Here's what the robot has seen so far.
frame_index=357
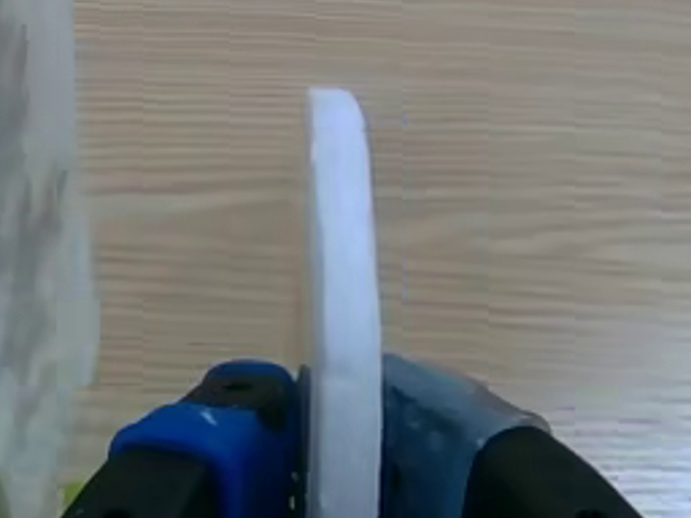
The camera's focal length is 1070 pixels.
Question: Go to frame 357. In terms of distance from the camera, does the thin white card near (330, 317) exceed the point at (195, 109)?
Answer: nope

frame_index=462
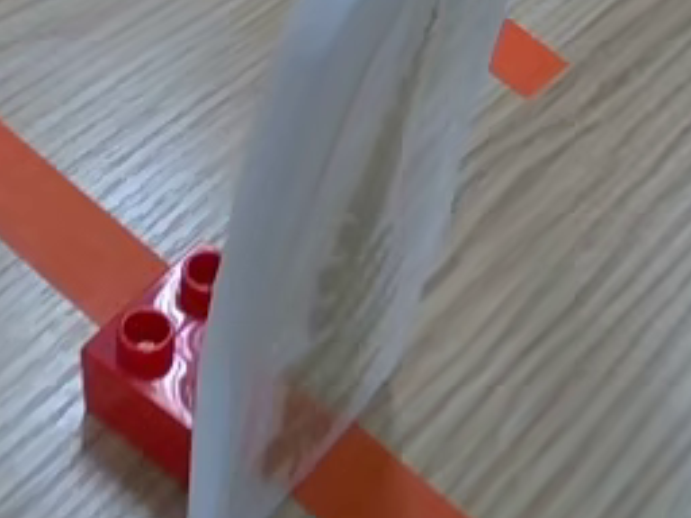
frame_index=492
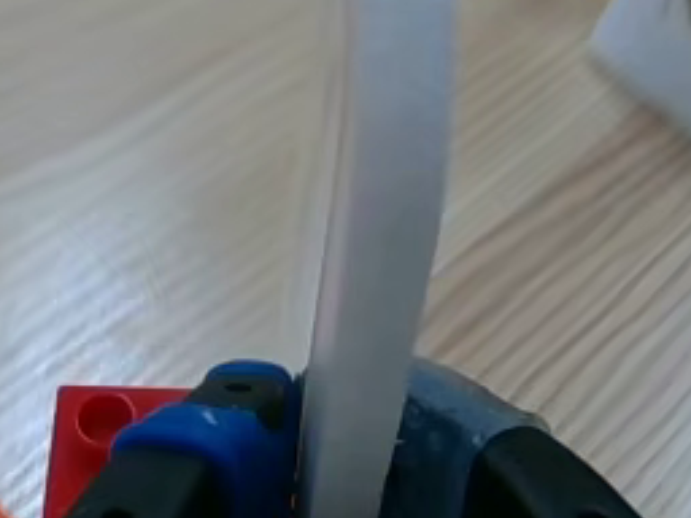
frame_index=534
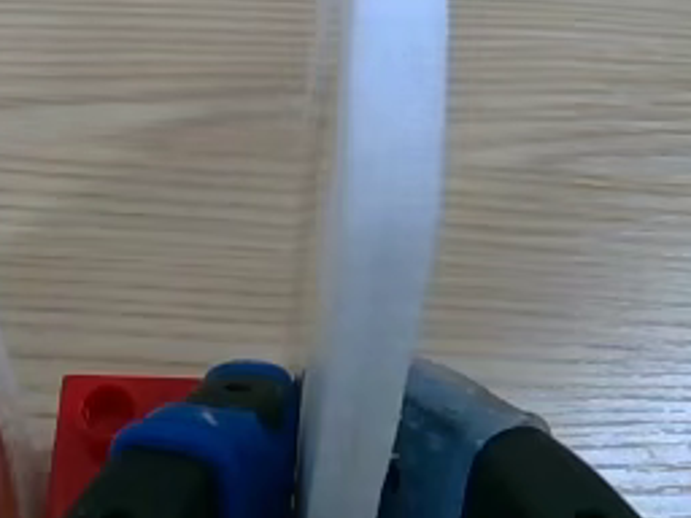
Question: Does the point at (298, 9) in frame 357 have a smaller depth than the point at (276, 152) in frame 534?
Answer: nope

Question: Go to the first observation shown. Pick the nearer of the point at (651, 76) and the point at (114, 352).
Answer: the point at (114, 352)

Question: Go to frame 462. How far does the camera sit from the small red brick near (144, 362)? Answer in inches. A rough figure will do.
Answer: 7 inches

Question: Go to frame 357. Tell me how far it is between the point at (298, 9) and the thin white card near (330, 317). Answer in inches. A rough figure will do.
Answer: 6 inches

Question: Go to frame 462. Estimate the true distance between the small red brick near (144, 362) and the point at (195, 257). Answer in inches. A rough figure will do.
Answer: 1 inch

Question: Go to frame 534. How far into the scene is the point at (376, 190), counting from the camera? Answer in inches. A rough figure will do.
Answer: 4 inches

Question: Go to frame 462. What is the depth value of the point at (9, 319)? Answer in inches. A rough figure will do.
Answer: 8 inches

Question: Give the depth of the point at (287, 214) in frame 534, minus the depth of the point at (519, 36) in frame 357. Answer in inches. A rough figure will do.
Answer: -3 inches

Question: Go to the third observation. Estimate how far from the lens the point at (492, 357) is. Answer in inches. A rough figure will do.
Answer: 10 inches

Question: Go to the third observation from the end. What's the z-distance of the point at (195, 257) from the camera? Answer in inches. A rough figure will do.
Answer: 7 inches

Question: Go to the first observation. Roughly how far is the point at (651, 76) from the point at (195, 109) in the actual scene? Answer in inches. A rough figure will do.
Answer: 4 inches

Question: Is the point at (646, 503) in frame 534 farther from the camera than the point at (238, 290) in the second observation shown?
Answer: yep

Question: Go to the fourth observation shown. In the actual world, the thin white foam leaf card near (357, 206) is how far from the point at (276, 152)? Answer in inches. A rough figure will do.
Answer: 4 inches

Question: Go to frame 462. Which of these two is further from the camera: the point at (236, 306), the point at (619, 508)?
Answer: the point at (619, 508)

